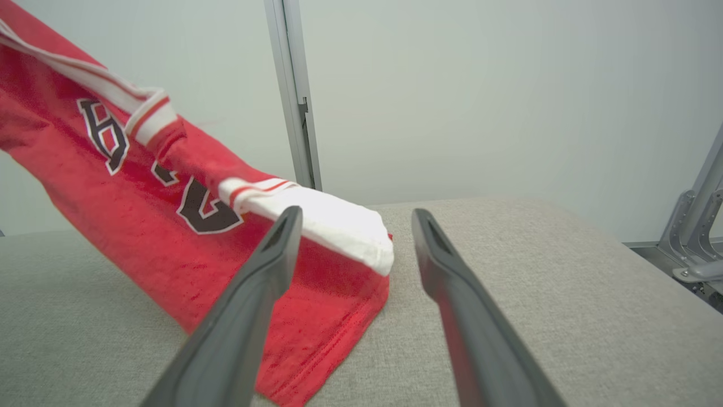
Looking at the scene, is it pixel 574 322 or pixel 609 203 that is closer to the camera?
pixel 574 322

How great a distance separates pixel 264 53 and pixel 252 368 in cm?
66.4

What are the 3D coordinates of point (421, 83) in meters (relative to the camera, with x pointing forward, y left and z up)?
(0.616, -0.135, 0.259)

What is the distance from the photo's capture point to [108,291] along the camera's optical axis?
0.279 metres

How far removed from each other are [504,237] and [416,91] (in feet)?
1.356

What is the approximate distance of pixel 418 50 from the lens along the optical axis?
0.587m

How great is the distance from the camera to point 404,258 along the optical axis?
0.300 m

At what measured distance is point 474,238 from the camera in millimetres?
331

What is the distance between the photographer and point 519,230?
34.6cm

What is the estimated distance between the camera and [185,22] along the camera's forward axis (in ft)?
1.846

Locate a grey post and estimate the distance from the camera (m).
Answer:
[294,95], 0.635 m

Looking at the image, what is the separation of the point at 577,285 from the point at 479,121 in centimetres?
48.2

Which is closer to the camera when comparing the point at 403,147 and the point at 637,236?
the point at 403,147

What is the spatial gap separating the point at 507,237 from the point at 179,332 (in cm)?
35.4

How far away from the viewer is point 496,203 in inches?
16.71

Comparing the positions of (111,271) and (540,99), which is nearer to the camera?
(111,271)

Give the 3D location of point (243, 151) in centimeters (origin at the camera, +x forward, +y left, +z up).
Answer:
(68.1, 29.0, 11.8)

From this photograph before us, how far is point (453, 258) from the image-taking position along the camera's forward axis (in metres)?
0.080
